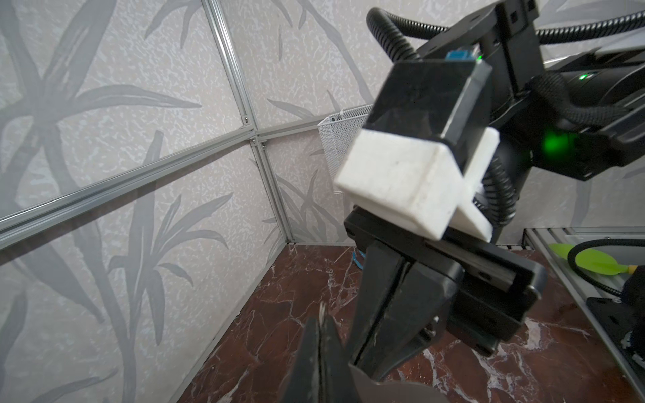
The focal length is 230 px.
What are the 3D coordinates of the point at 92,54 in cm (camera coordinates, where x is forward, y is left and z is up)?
(38.8, 39.3, 23.4)

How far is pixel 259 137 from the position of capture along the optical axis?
2.335 ft

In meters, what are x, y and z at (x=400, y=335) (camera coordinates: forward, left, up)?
(0.108, -0.038, -0.060)

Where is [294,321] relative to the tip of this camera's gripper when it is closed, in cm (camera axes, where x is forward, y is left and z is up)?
(43.5, 6.3, -21.3)

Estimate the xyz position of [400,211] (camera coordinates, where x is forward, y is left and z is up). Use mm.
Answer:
(63, -22, -3)

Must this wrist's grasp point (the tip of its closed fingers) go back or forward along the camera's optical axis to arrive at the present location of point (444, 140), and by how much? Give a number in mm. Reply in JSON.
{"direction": "back", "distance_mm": 34}

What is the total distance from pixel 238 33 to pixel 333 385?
77.5cm

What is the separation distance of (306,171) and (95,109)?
19.51 inches

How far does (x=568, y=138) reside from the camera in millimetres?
139

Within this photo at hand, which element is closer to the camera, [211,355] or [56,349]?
[56,349]

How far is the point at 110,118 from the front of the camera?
405 mm

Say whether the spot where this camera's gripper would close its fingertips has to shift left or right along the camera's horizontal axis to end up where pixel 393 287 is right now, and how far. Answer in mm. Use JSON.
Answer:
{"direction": "right", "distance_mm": 40}

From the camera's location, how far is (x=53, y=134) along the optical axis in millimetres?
340

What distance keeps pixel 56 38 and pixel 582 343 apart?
94.5 centimetres

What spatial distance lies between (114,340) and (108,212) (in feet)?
0.683

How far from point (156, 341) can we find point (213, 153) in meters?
0.392

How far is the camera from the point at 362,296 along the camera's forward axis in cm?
12.3

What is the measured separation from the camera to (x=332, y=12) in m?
0.540

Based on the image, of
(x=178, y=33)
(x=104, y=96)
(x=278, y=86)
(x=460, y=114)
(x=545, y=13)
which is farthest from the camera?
(x=278, y=86)

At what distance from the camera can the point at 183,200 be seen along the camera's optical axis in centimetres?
52.2

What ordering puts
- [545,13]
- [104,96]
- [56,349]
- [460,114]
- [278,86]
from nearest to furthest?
[460,114] → [56,349] → [104,96] → [545,13] → [278,86]

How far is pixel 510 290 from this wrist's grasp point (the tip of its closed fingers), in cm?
9.6

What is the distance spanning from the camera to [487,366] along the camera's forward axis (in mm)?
368

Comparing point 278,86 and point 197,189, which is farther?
point 278,86

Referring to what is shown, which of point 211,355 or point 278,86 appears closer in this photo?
point 211,355

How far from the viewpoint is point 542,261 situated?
506 mm

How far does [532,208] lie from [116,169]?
92.6 centimetres
